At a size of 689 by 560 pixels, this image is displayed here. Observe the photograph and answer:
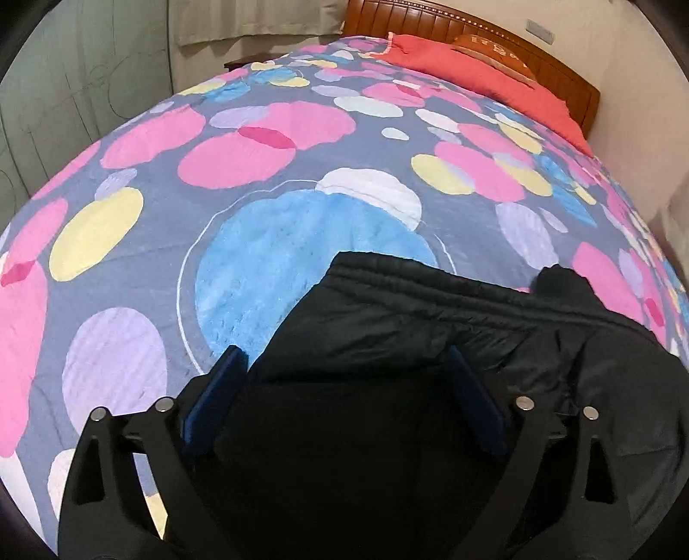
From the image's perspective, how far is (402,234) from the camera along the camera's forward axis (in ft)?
0.541

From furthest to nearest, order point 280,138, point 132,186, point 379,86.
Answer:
1. point 379,86
2. point 280,138
3. point 132,186

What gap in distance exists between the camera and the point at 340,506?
6.5 cm

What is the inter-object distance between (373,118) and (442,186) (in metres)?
0.151

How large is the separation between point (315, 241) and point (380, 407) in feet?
0.310

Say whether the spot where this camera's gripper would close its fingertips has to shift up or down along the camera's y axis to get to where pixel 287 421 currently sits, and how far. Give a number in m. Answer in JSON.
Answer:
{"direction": "down", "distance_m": 0.021}

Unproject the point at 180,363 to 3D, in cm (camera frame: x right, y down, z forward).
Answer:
(-7.0, 3.7, 9.5)

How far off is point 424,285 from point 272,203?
10.8cm

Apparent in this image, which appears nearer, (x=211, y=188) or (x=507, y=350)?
(x=507, y=350)

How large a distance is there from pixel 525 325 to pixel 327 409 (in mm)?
124

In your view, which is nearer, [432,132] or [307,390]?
[307,390]

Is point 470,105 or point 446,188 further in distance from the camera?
point 470,105

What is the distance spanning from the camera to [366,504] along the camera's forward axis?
0.216 feet

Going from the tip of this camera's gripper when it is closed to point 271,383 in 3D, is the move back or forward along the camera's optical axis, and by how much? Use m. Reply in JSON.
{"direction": "back", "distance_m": 0.026}

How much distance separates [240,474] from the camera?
0.071m

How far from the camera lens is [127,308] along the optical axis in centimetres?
10.3

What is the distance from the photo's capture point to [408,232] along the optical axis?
0.167 m

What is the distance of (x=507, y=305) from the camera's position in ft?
0.439

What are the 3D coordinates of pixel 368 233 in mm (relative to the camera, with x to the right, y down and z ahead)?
(15, -28, 160)

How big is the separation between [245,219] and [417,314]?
4.47 inches

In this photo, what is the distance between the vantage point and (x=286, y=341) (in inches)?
4.38

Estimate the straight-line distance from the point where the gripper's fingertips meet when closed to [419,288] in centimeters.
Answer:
4.9

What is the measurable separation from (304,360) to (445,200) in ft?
0.540

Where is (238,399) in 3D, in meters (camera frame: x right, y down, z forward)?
(-0.043, 0.050, 0.095)

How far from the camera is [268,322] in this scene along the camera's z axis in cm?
11.6

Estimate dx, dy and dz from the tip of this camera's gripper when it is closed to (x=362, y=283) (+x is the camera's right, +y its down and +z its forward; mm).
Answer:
(10, -32, 3)

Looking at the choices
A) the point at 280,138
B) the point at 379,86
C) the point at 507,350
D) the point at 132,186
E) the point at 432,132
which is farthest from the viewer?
the point at 379,86
